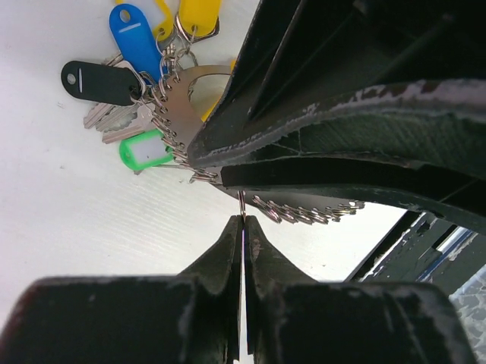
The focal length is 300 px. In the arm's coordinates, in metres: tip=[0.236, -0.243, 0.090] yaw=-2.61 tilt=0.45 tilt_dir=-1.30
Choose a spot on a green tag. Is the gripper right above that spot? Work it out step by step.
Green tag: at (146, 150)
Spot straight below the gripper: (231, 163)
Offset right in the picture ≈ -0.057 m
Offset up in the picture ≈ 0.016 m
Picture right, in the arm's axes = (cos(yaw), sin(yaw)) = (cos(-2.61), sin(-2.61)) = (-0.862, -0.507)
Picture up, in the arm's axes = (-sin(yaw), cos(yaw)) = (0.507, -0.862)
Move = offset right × picture right + offset up × picture up = -0.057 × (-0.862, -0.507) + 0.016 × (0.507, -0.862) = (0.057, 0.015) m
New position = tip + move = (0.236, -0.243) + (0.057, 0.015) = (0.293, -0.228) m
Distance to move = √(0.057² + 0.015²) = 0.059 m
Lined up (within 0.02 m)? 0.059 ≥ 0.02, so no
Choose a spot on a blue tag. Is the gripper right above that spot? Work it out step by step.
Blue tag: at (130, 34)
Spot straight below the gripper: (231, 163)
Offset right in the picture ≈ -0.054 m
Offset up in the picture ≈ 0.085 m
Picture right, in the arm's axes = (cos(yaw), sin(yaw)) = (cos(-2.61), sin(-2.61)) = (-0.862, -0.507)
Picture up, in the arm's axes = (-sin(yaw), cos(yaw)) = (0.507, -0.862)
Move = offset right × picture right + offset up × picture up = -0.054 × (-0.862, -0.507) + 0.085 × (0.507, -0.862) = (0.090, -0.046) m
New position = tip + move = (0.236, -0.243) + (0.090, -0.046) = (0.326, -0.289) m
Distance to move = √(0.090² + (-0.046)²) = 0.101 m
Lined up (within 0.02 m)? 0.101 ≥ 0.02, so no
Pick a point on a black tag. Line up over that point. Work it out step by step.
Black tag: at (99, 82)
Spot straight below the gripper: (231, 163)
Offset right in the picture ≈ -0.076 m
Offset up in the picture ≈ 0.060 m
Picture right, in the arm's axes = (cos(yaw), sin(yaw)) = (cos(-2.61), sin(-2.61)) = (-0.862, -0.507)
Picture up, in the arm's axes = (-sin(yaw), cos(yaw)) = (0.507, -0.862)
Move = offset right × picture right + offset up × picture up = -0.076 × (-0.862, -0.507) + 0.060 × (0.507, -0.862) = (0.096, -0.013) m
New position = tip + move = (0.236, -0.243) + (0.096, -0.013) = (0.332, -0.256) m
Distance to move = √(0.096² + (-0.013)²) = 0.097 m
Lined up before moving (within 0.02 m)? 0.097 ≥ 0.02, so no
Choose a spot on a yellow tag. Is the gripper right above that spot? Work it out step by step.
Yellow tag: at (199, 14)
Spot straight below the gripper: (231, 163)
Offset right in the picture ≈ -0.015 m
Offset up in the picture ≈ 0.096 m
Picture right, in the arm's axes = (cos(yaw), sin(yaw)) = (cos(-2.61), sin(-2.61)) = (-0.862, -0.507)
Picture up, in the arm's axes = (-sin(yaw), cos(yaw)) = (0.507, -0.862)
Move = offset right × picture right + offset up × picture up = -0.015 × (-0.862, -0.507) + 0.096 × (0.507, -0.862) = (0.062, -0.075) m
New position = tip + move = (0.236, -0.243) + (0.062, -0.075) = (0.298, -0.318) m
Distance to move = √(0.062² + (-0.075)²) = 0.097 m
Lined up (within 0.02 m)? 0.097 ≥ 0.02, so no
